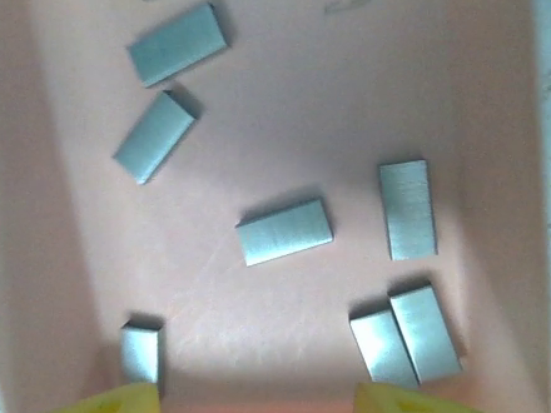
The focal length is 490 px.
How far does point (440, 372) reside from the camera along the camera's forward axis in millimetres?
145

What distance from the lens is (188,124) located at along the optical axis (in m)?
0.141

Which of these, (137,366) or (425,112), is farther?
(137,366)

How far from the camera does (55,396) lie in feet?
0.442

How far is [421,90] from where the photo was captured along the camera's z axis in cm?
13.4

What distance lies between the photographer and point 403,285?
143 millimetres

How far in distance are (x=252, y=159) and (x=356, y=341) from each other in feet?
0.206

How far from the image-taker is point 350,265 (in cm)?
14.5

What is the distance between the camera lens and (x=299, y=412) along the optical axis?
0.509 ft

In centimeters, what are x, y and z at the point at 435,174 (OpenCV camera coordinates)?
(4.3, -0.9, 13.6)

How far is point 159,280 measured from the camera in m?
0.155

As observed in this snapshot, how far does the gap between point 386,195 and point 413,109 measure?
2.4 cm

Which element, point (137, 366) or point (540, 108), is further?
point (137, 366)

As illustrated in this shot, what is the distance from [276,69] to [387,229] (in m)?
0.055

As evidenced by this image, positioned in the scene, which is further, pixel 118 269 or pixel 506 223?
pixel 118 269

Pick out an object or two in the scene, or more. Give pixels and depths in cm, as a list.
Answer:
- tray floor [372,84]: 13.5 cm

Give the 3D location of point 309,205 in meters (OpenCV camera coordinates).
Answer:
(0.010, 0.000, 0.141)
